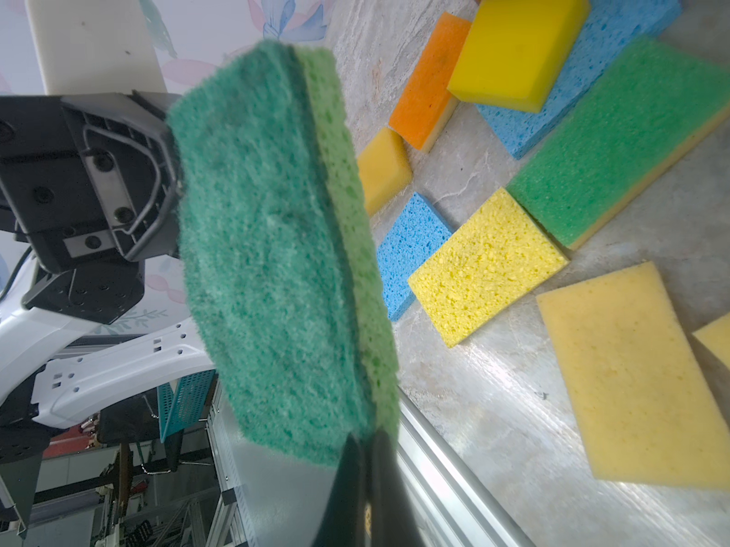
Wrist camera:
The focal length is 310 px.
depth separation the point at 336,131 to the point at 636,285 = 12 centimetres
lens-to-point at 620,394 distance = 19 centimetres
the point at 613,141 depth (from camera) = 20 centimetres
